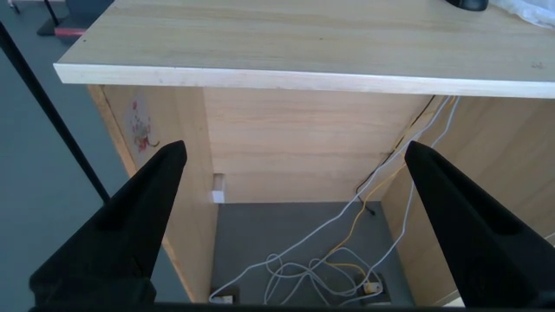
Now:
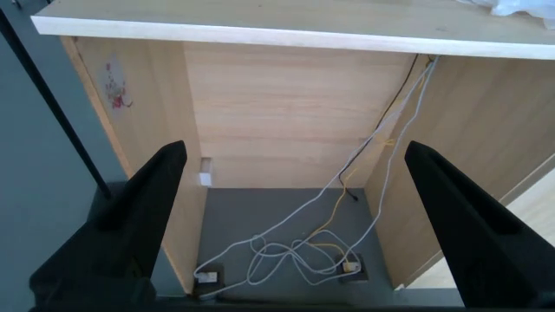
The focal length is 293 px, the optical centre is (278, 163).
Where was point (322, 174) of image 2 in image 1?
[339, 188]
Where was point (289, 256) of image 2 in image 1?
[307, 277]
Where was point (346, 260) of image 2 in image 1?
[367, 281]
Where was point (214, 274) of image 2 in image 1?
[230, 297]
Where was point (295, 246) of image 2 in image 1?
[313, 266]
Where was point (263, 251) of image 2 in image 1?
[279, 272]
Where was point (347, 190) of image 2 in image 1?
[365, 205]
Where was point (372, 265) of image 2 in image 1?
[394, 286]
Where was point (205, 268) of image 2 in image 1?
[220, 292]
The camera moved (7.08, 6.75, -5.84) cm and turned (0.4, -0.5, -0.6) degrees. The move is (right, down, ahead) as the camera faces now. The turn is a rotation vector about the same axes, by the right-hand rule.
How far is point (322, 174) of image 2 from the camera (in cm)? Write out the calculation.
Same point in image 1: (339, 188)
Lens distortion: small
Corrected for the turn = (339, 188) rotated by (-0.4, 0.5, 0.6) degrees = (341, 191)
Parallax in x = 341 - 322 = 19 px
Pixels from centre = 341 - 278 = 63 px
Depth = (focal length * move right - pixels from centre * move ahead) / parallax = (293 * 7.08 - 63 * (-5.84)) / 19 = (2074.44 - (-367.92)) / 19 = 2442.36 / 19 = 128.5 cm
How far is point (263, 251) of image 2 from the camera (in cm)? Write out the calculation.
Same point in image 1: (279, 272)
Lens distortion: small
Corrected for the turn = (279, 272) rotated by (-0.4, 0.5, 0.6) degrees = (280, 274)
Parallax in y = 274 - 251 = 23 px
Pixels from centre = 274 - 163 = 111 px
Depth = (focal length * move down - pixels from centre * move ahead) / parallax = (293 * 6.75 - 111 * (-5.84)) / 23 = (1977.75 - (-648.24)) / 23 = 2625.99 / 23 = 114.2 cm
